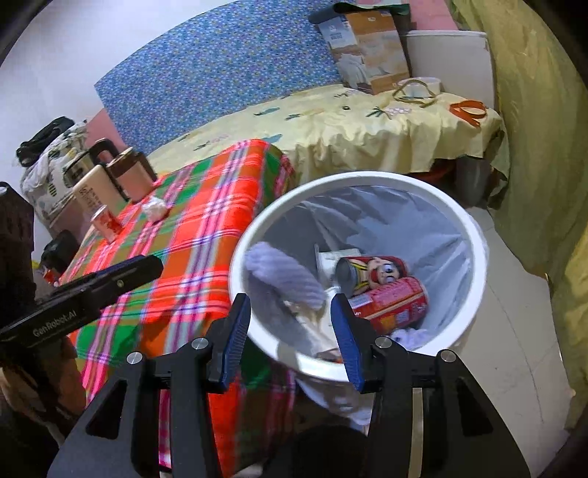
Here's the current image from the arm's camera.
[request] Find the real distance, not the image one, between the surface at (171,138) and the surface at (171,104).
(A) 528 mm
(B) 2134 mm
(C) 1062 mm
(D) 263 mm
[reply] (D) 263 mm
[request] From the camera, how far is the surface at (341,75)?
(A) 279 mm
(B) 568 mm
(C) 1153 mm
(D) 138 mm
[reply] (C) 1153 mm
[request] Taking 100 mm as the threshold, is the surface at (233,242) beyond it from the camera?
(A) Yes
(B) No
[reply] (A) Yes
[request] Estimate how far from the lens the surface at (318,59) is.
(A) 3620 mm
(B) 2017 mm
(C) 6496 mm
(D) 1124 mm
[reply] (D) 1124 mm
